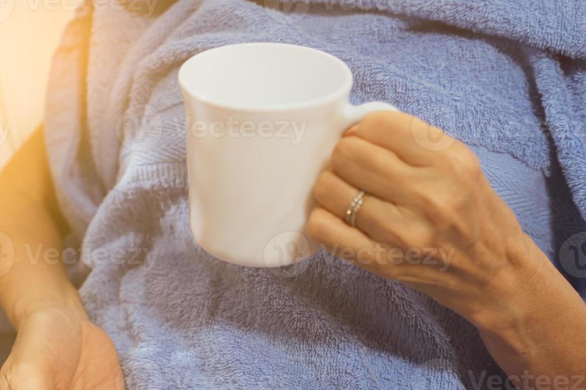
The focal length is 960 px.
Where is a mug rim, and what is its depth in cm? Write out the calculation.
Location: (269, 109)
Edge pixels: (177, 78), (352, 81)
Apparent span = √((352 - 177)² + (81 - 78)²) = 175 px
Real span ≈ 8.0 cm
Distance = focal length × real span / apparent span = 960 × 8.0 / 175 = 43.9 cm
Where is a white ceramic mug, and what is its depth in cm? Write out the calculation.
Location: (262, 144)
Edge pixels: (237, 264), (281, 43)
Apparent span = √((281 - 237)² + (264 - 43)²) = 225 px
Real span ≈ 11.1 cm
Distance = focal length × real span / apparent span = 960 × 11.1 / 225 = 47.4 cm
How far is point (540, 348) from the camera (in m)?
0.509
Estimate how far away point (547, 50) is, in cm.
54.7
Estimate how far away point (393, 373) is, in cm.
55.5
